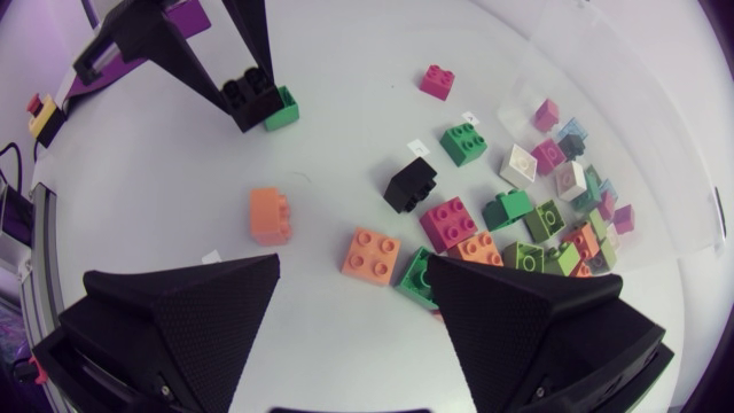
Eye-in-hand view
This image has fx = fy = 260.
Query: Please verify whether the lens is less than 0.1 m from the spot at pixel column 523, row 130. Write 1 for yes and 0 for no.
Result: 0
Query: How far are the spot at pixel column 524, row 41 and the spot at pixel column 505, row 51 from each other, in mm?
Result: Around 127 mm.
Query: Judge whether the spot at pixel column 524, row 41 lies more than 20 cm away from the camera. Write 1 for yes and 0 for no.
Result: 1
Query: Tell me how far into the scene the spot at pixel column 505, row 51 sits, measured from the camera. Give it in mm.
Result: Around 356 mm.
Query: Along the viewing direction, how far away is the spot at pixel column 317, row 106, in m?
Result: Around 0.245 m.
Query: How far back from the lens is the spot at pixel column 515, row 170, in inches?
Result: Around 8.2 in.
